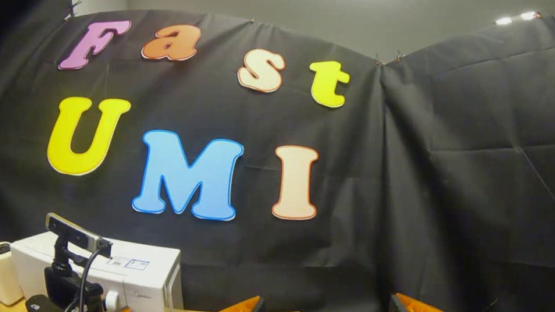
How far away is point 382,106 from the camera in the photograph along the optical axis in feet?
3.402

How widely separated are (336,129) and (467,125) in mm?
508

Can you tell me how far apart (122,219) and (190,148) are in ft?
1.145

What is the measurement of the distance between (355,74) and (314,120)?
1.224 ft

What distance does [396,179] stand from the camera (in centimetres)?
85.1

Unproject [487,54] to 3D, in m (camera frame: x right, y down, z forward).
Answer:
(0.718, -0.483, 0.608)

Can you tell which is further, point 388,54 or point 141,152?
point 388,54

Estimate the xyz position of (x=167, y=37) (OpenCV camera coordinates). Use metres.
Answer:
(-0.475, -0.566, 0.854)

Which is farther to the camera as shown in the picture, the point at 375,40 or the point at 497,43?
the point at 375,40

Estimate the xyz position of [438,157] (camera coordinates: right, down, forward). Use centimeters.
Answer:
(54.3, -1.4, 72.8)

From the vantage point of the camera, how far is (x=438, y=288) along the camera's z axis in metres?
0.575

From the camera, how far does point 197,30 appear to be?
902mm

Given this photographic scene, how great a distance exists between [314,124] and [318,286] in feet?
2.309

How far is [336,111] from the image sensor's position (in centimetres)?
101.5

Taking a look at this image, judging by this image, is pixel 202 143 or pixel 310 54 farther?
pixel 310 54

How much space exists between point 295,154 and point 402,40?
1.091m

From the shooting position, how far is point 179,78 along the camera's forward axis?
0.841 m

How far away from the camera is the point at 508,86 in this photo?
0.521 meters

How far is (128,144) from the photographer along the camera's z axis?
0.740 metres

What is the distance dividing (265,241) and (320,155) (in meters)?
0.413

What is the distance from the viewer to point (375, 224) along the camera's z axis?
0.874 m
